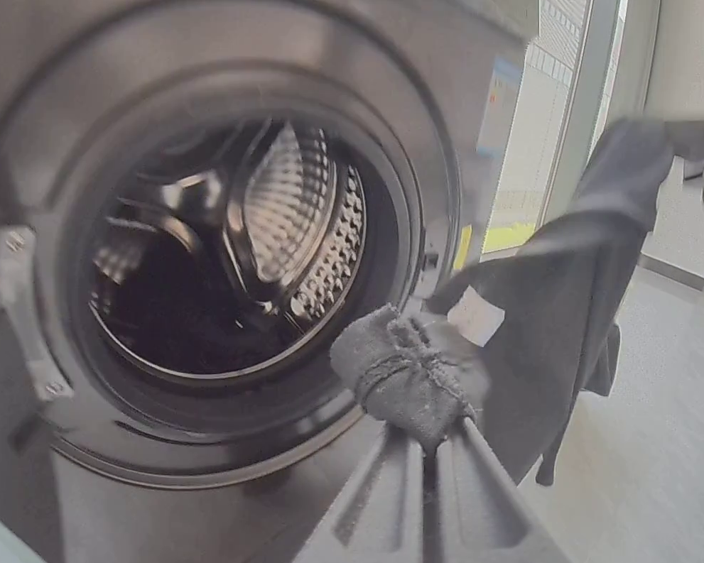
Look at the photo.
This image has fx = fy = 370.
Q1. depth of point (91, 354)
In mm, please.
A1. 254 millimeters, roughly.

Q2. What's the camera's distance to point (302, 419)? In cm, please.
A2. About 41.4 centimeters from the camera.

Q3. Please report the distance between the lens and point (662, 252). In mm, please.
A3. That's 1872 millimeters.

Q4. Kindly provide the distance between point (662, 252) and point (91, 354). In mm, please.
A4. I'd say 2724 millimeters.

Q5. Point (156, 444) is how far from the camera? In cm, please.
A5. About 31.9 centimeters.

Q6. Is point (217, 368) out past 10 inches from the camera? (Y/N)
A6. Y

